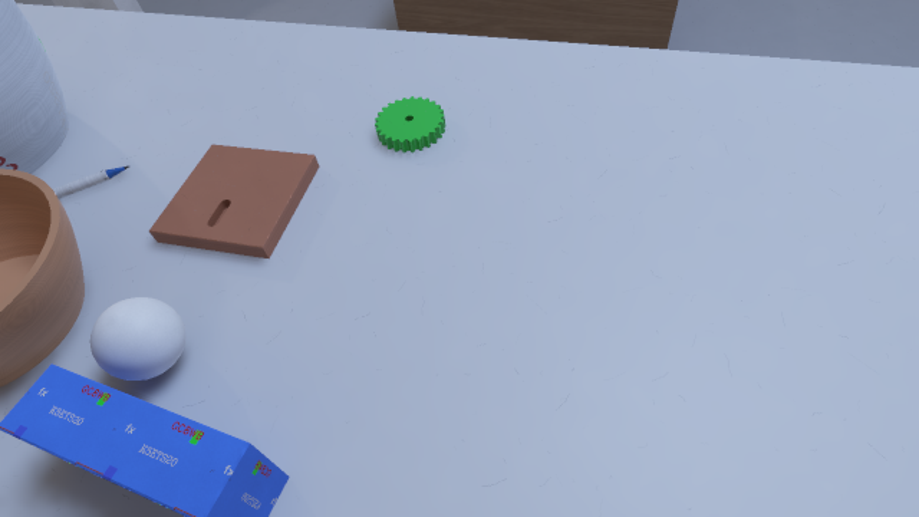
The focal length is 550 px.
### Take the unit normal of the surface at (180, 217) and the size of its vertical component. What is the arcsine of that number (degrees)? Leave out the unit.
90

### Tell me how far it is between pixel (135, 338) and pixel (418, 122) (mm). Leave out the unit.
222

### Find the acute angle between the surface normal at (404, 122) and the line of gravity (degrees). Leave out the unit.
4

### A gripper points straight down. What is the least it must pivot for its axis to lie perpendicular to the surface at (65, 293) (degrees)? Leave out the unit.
68

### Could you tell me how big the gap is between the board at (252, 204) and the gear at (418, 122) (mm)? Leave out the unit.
46

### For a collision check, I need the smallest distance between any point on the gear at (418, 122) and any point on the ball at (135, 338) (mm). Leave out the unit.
174

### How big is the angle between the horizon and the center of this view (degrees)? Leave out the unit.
53

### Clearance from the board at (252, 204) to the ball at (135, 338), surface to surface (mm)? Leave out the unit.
53

